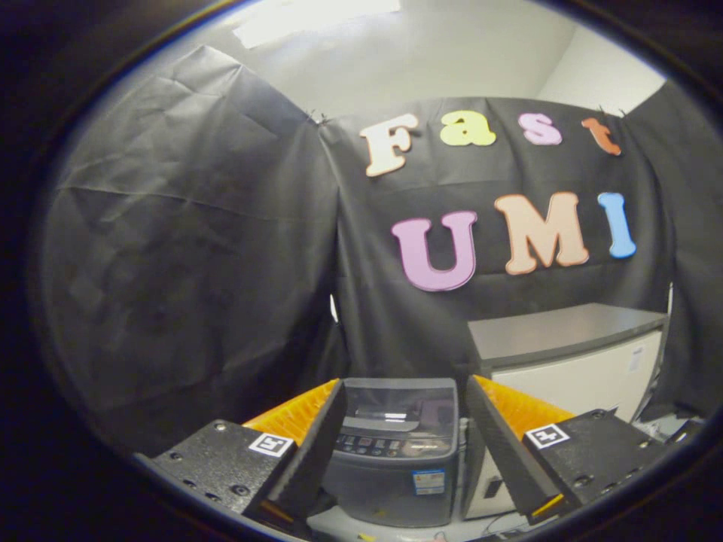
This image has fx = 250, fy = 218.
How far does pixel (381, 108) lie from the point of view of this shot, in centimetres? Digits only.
92.2
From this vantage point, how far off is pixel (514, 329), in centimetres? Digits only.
41.3
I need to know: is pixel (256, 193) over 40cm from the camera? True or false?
true
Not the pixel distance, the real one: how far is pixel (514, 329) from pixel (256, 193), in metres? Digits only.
0.735
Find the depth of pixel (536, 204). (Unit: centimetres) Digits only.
67.4
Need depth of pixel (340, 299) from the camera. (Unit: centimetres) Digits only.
89.8
